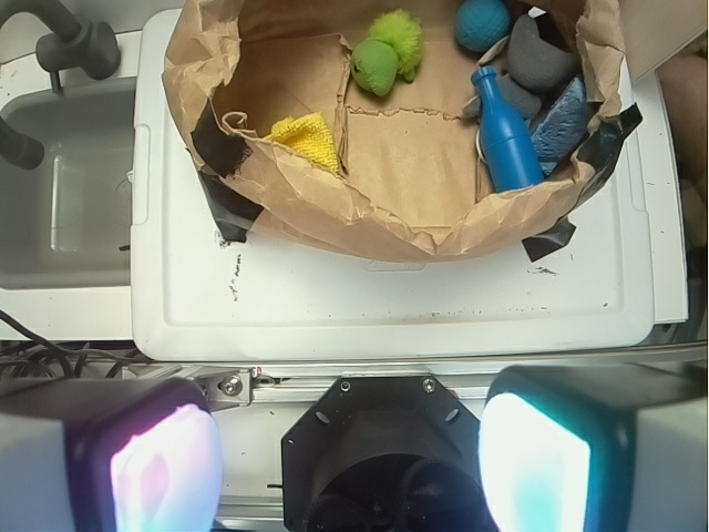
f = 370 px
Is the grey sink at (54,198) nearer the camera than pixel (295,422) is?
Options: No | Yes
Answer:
No
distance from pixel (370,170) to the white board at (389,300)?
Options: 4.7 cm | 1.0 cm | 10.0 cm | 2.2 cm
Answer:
10.0 cm
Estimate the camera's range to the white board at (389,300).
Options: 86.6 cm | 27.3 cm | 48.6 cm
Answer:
27.3 cm
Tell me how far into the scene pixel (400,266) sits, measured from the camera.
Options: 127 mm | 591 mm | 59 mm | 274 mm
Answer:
274 mm
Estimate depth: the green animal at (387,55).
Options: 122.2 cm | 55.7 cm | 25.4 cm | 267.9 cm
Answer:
25.4 cm
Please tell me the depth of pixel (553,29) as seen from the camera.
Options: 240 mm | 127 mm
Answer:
240 mm
